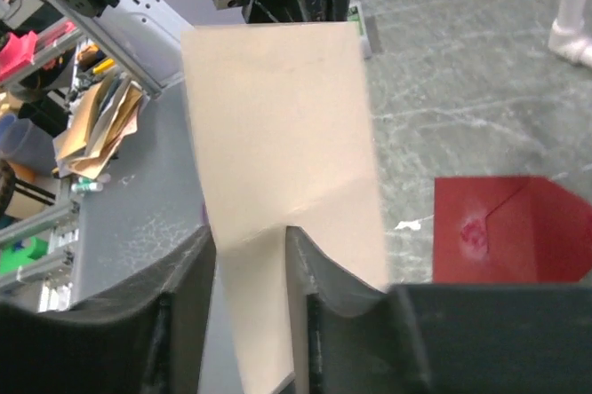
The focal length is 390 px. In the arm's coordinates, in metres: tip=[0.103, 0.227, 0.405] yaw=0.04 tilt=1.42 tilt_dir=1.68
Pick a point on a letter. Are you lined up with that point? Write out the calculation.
Letter: at (282, 134)
Spot straight below the gripper: (257, 239)
Offset right in the picture: about 0.015 m
Offset up in the picture: about 0.040 m
Picture right, in the arm's axes = (cos(yaw), sin(yaw)) = (cos(0.04), sin(0.04)) = (0.999, 0.040)
Picture up, in the arm's axes = (-sin(yaw), cos(yaw)) = (-0.040, 0.999)
Move = offset right * picture right + offset up * picture up = 0.015 * (0.999, 0.040) + 0.040 * (-0.040, 0.999) = (0.013, 0.041) m
New position = tip + move = (0.103, 0.227) + (0.013, 0.041) = (0.116, 0.268) m
Length of the move = sqrt(0.013^2 + 0.041^2) = 0.043 m
Lined up (within 0.02 m)? 0.043 >= 0.02, so no
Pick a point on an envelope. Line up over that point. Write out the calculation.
Envelope: at (517, 232)
Spot straight below the gripper: (257, 239)
Offset right in the picture: about 0.154 m
Offset up in the picture: about 0.126 m
Picture right, in the arm's axes = (cos(yaw), sin(yaw)) = (cos(0.04), sin(0.04)) = (0.999, 0.040)
Picture up, in the arm's axes = (-sin(yaw), cos(yaw)) = (-0.040, 0.999)
Move = offset right * picture right + offset up * picture up = 0.154 * (0.999, 0.040) + 0.126 * (-0.040, 0.999) = (0.149, 0.132) m
New position = tip + move = (0.103, 0.227) + (0.149, 0.132) = (0.252, 0.359) m
Length of the move = sqrt(0.149^2 + 0.132^2) = 0.199 m
Lined up before moving (within 0.02 m)? 0.199 >= 0.02, so no
